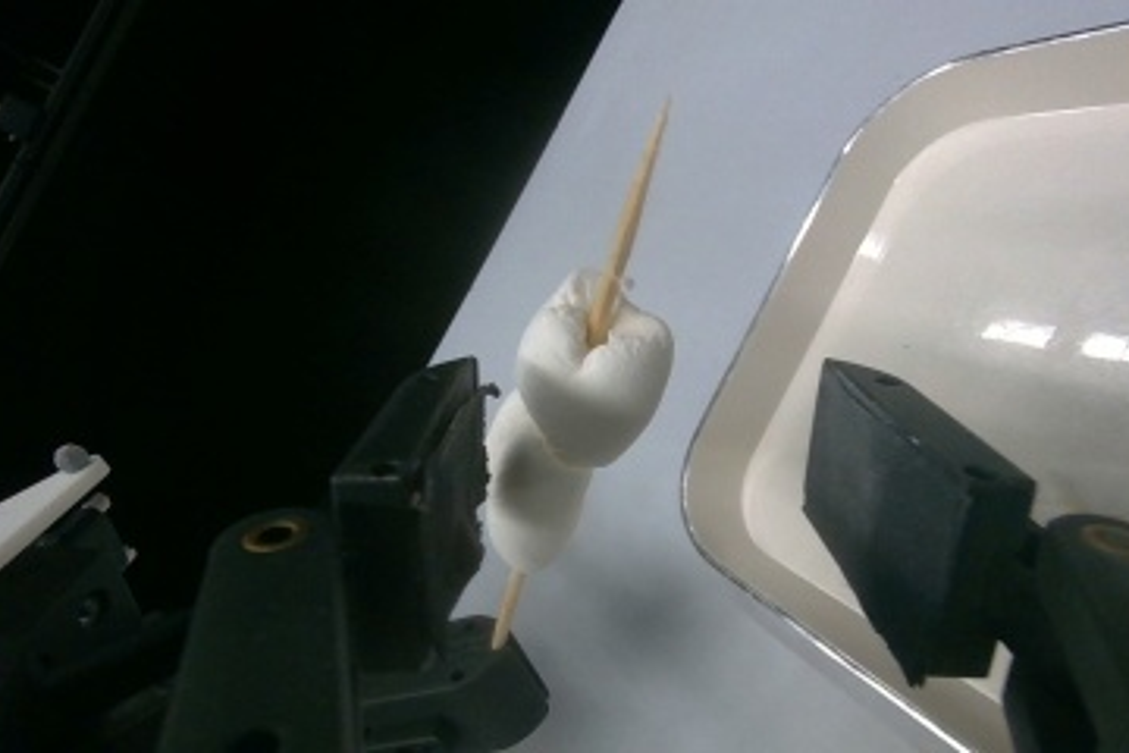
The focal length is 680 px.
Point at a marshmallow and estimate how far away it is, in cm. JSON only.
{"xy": [591, 390], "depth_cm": 10.4}
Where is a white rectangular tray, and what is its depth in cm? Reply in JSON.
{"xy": [1017, 261], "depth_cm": 16.3}
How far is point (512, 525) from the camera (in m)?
0.130
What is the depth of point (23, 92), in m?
0.834
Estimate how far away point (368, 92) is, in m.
0.986
